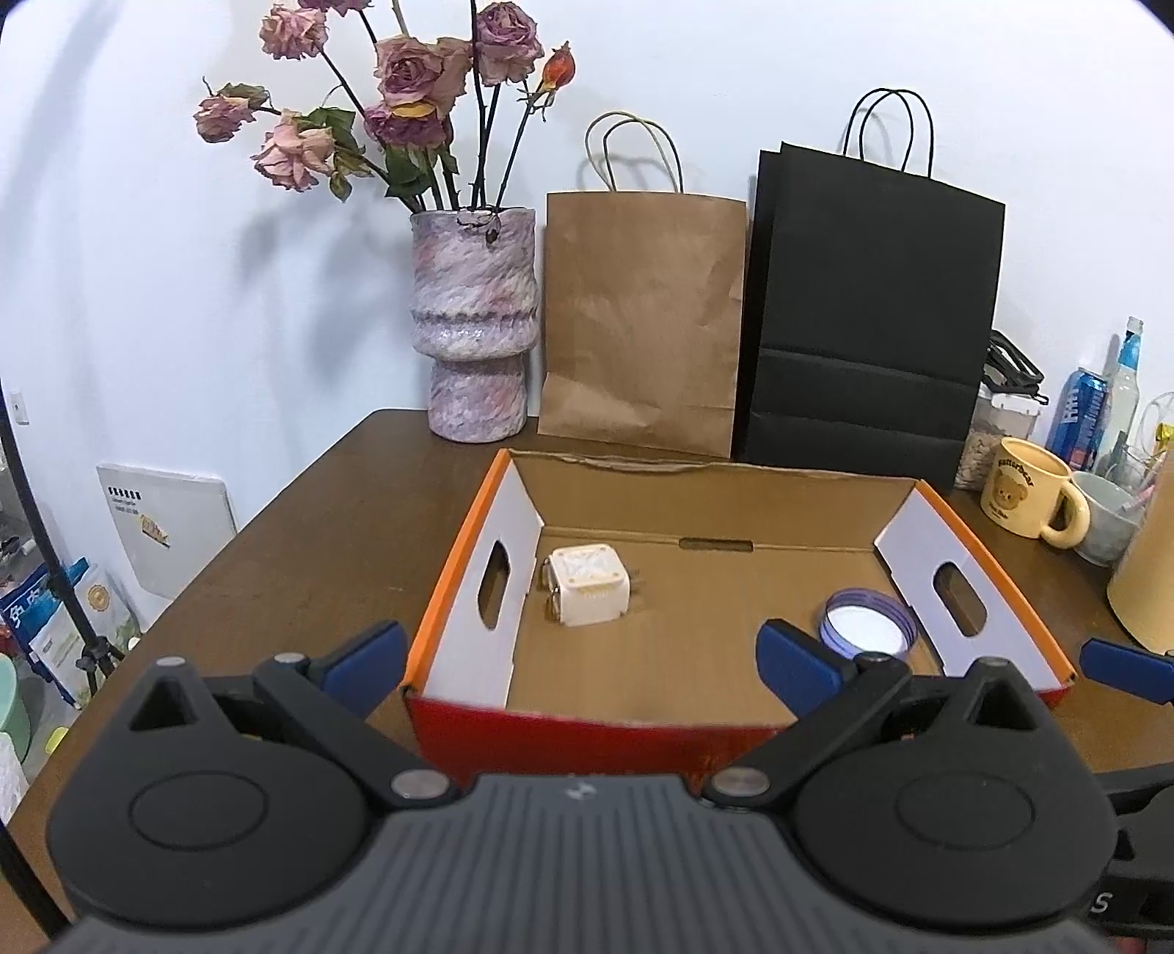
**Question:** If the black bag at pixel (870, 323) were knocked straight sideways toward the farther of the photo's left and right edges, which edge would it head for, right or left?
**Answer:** left

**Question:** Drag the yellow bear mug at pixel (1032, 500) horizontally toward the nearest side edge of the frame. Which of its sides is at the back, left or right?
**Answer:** left

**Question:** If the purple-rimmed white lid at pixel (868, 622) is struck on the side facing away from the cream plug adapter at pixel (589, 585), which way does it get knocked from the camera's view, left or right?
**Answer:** left

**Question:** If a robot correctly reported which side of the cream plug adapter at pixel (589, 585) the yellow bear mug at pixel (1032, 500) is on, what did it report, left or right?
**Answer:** right

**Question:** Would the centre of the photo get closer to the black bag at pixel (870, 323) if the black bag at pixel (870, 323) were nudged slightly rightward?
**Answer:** no

